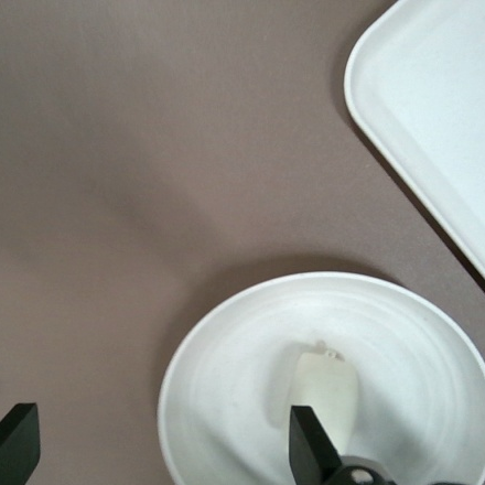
### Say whether the arm needs to shift left or right to align with the plate at pixel [426, 423].
right

### Would the plate at pixel [426, 423] remain out ahead of the end effector after it moves 0.04 m forward? (yes/no)
yes

